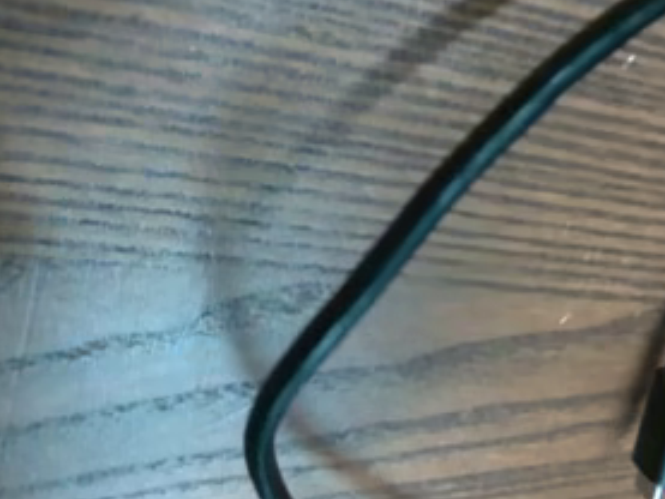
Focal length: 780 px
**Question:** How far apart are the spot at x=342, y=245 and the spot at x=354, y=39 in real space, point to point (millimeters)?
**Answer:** 34 mm.

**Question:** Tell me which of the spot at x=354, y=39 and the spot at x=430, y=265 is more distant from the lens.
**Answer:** The spot at x=430, y=265.

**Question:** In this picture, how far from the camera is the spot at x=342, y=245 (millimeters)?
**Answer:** 132 mm.

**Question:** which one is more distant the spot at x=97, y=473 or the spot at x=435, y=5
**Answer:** The spot at x=97, y=473.

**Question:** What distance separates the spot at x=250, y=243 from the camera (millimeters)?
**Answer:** 128 mm.

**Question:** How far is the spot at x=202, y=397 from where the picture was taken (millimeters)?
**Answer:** 141 mm.

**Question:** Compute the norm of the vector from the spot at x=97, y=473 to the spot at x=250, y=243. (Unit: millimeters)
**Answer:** 55 mm.

